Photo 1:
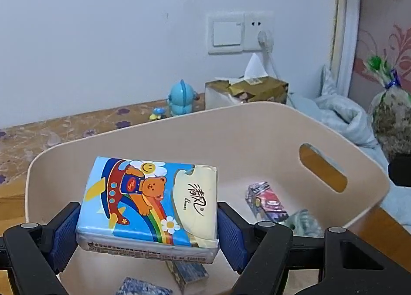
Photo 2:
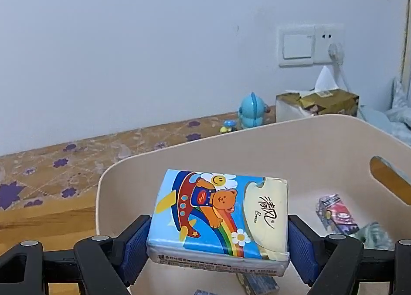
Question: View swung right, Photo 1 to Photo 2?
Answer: no

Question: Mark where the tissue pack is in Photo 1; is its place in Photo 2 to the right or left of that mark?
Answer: right

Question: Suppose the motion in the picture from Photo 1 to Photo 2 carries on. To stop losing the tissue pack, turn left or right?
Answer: right

